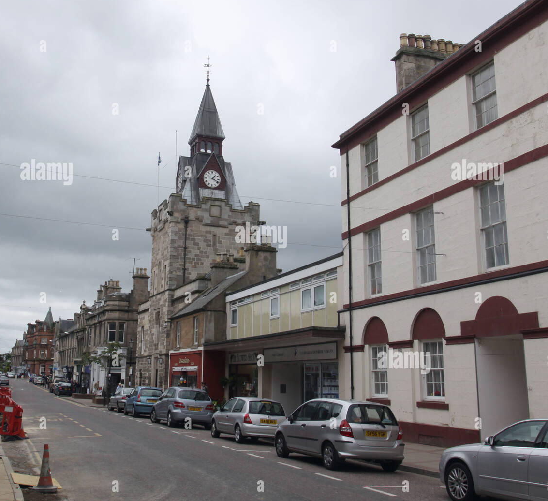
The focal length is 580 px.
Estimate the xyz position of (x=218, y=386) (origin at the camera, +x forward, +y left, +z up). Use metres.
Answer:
(32.90, 3.16, -7.80)

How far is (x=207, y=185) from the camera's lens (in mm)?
49523

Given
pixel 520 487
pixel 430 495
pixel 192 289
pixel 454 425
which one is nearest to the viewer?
pixel 520 487

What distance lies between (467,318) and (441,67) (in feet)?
24.0

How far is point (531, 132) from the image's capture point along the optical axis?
14.0 m

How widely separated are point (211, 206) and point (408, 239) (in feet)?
98.5

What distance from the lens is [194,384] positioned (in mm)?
34829

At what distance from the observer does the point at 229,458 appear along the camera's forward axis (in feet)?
44.8

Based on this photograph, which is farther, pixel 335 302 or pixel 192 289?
pixel 192 289

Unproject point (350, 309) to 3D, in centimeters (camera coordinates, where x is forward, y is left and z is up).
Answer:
(2081, -276, -212)

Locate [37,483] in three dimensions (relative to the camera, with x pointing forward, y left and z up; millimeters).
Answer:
(9652, 4002, -3949)

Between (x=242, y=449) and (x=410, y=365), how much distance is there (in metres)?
5.61

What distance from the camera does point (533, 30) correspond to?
46.8ft

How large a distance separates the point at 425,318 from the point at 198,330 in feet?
64.2

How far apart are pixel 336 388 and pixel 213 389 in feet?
39.7

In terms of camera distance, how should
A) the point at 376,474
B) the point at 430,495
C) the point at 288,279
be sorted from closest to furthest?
1. the point at 430,495
2. the point at 376,474
3. the point at 288,279

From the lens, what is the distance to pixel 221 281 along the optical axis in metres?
37.2

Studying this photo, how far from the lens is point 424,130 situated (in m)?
18.3

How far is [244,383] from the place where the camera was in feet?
101

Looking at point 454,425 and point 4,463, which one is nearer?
point 4,463

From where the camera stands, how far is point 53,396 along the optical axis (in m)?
52.2

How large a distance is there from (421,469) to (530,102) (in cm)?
895

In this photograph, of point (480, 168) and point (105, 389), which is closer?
point (480, 168)
